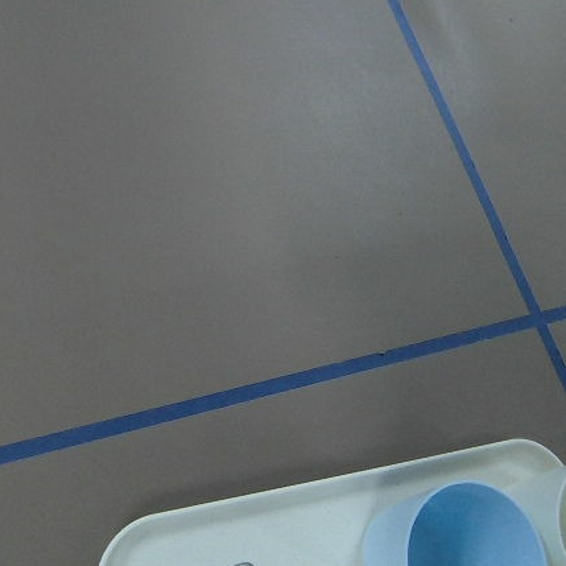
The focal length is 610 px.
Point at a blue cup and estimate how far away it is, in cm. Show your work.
Pixel: (463, 525)
Opposite edges: (370, 525), (532, 525)
Span in pixels = 532 − 370 = 162 px
Physical span ≈ 8.8 cm
Distance = focal length × physical span / span in pixels = 610 × 8.8 / 162 = 33.1 cm
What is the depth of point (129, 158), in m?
0.446
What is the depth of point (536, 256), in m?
0.487
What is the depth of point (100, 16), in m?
0.492
